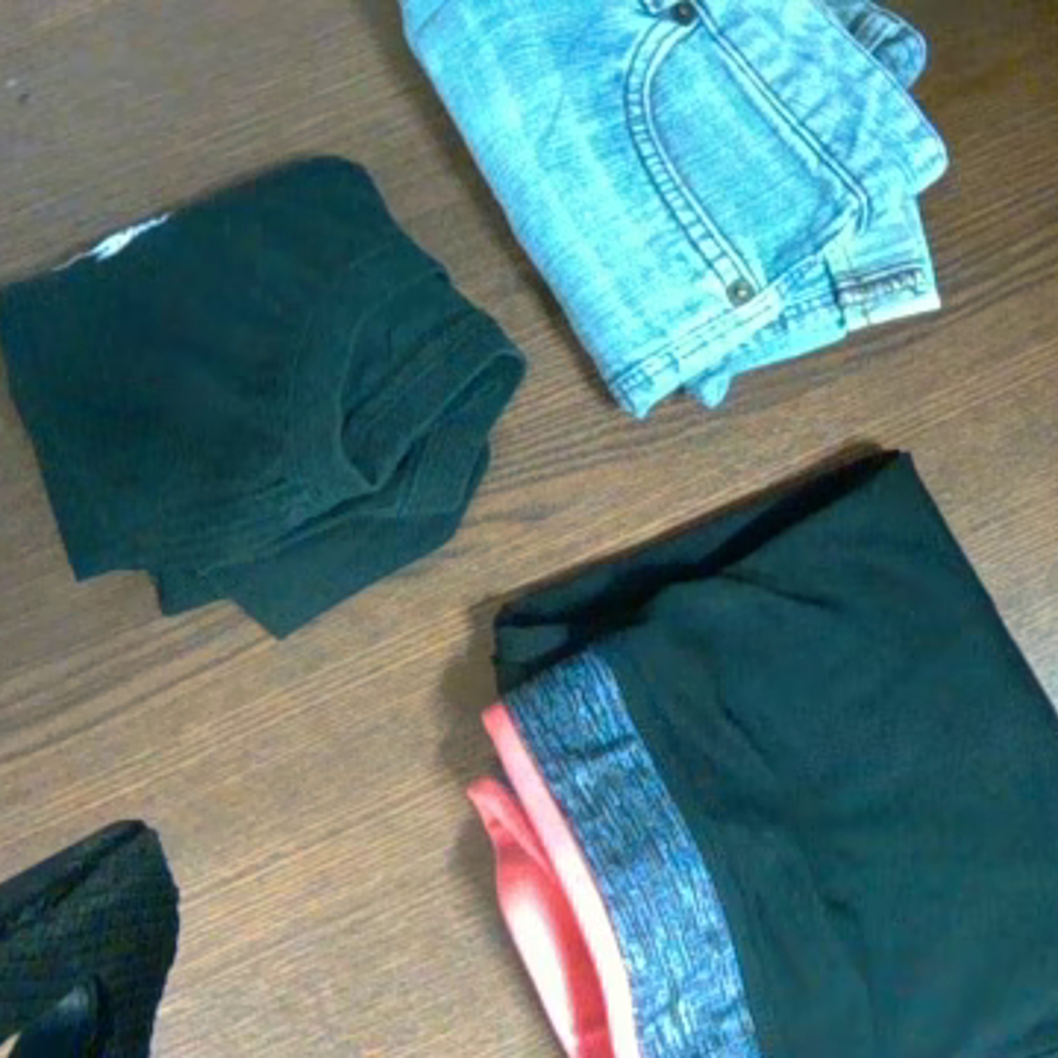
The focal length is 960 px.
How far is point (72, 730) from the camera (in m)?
0.34
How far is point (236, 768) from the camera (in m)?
0.34
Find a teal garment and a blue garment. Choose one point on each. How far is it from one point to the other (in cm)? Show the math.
Teal garment: pixel (263, 371), depth ≈ 33.7 cm
Blue garment: pixel (706, 145), depth ≈ 35.1 cm
Difference in the image plane ≈ 18.0 cm
Depth difference = 35.1 - 33.7 = 1.4 cm
Total distance = sqrt(difference in the image plane^2 + depth difference^2) = sqrt(18.0^2 + 1.4^2) = 18.1 cm
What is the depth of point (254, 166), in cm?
38.7
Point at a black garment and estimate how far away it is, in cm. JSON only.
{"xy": [844, 718], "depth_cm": 33.7}
